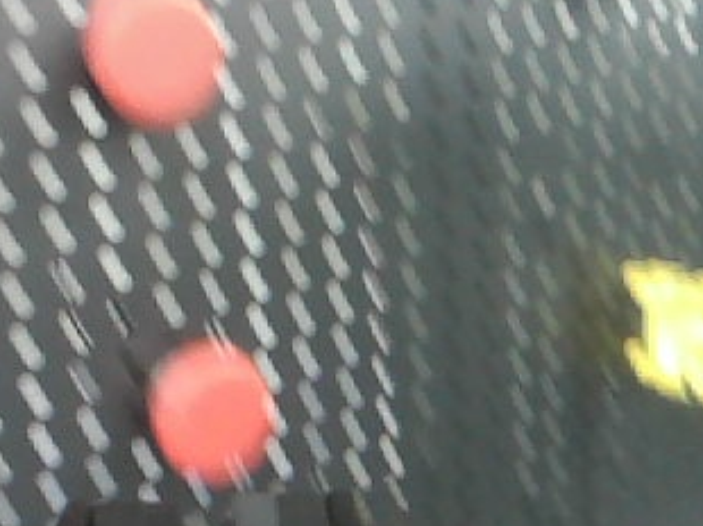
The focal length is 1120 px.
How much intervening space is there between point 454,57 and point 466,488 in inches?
6.25

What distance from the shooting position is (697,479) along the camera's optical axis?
0.508 metres

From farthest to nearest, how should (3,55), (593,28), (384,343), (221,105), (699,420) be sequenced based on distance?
(699,420)
(593,28)
(384,343)
(221,105)
(3,55)

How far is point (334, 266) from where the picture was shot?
374mm

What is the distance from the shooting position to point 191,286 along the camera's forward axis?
1.127 feet

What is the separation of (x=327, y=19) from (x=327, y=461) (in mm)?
148

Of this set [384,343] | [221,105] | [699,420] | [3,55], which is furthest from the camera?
[699,420]

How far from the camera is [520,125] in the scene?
415 mm

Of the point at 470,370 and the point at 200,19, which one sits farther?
the point at 470,370

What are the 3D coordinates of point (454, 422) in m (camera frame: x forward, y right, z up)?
(0.417, 0.037, -0.059)

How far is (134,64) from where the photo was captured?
0.981 ft

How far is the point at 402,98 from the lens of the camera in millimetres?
381

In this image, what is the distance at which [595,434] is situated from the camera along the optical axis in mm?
464

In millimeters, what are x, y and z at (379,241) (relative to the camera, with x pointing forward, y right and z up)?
(384, 9, 7)

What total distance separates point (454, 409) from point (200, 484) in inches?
4.21

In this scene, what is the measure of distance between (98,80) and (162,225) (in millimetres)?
54

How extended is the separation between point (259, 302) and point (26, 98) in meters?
0.101

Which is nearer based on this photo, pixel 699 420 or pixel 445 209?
pixel 445 209

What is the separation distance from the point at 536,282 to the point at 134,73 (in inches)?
7.58

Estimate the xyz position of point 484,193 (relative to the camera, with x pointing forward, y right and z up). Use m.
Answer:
(0.409, 0.047, 0.025)

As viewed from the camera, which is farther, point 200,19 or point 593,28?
point 593,28

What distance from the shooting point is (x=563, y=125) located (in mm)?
428

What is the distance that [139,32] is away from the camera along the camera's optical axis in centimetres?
29.9
